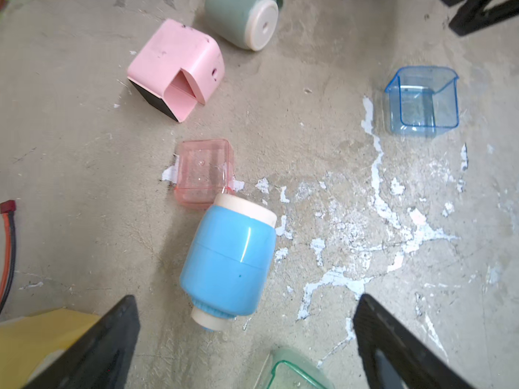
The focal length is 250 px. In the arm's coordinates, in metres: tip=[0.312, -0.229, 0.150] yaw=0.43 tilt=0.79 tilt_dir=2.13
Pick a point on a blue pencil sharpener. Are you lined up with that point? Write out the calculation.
Blue pencil sharpener: at (227, 262)
Where the gripper would land if it went straight down: (264, 287)
Gap right in the picture ≈ -0.021 m
Gap up in the picture ≈ 0.014 m
Picture right, in the arm's axes = (cos(yaw), sin(yaw)) = (cos(0.43), sin(0.43)) = (0.909, 0.417)
Picture up, in the arm's axes = (-sin(yaw), cos(yaw)) = (-0.417, 0.909)
Move = gap right × picture right + gap up × picture up = -0.021 × (0.909, 0.417) + 0.014 × (-0.417, 0.909) = (-0.025, 0.004) m
Goal = tip + move = (0.312, -0.229) + (-0.025, 0.004) = (0.287, -0.225) m
Distance to move = √((-0.025)² + 0.004²) = 0.025 m
Lined up (within 0.02 m)? 0.025 ≥ 0.02, so no
